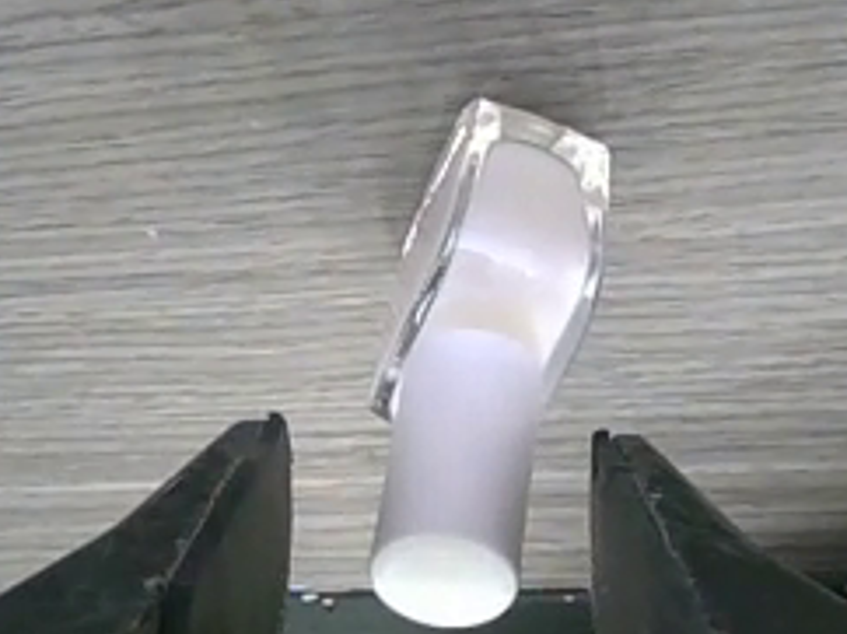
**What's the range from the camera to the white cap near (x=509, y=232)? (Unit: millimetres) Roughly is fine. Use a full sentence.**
From where the picture was taken, the white cap near (x=509, y=232) is about 157 mm away.

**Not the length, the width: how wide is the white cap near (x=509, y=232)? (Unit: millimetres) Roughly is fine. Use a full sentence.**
A gripper closing on the white cap near (x=509, y=232) needs an opening of about 19 mm.

